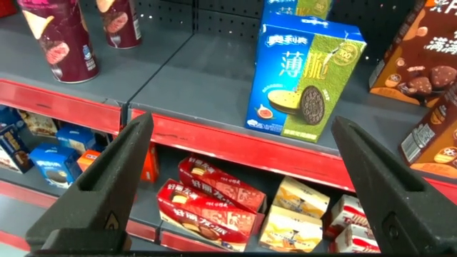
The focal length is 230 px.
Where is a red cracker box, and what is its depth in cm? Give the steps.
Pixel: (210, 218)
Endpoints: (157, 196), (249, 235)
Apparent size = √((249 − 157)² + (235 − 196)²) = 100 px
True size ≈ 22.4 cm
Distance = focal length × true size / apparent size = 230 × 22.4 / 100 = 51.5 cm
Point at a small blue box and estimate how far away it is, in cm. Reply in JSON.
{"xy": [54, 158], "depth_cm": 59.9}
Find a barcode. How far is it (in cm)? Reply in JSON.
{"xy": [410, 147], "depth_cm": 25.8}
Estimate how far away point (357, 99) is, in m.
0.35
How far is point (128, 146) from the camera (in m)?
0.09
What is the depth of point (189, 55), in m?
0.43
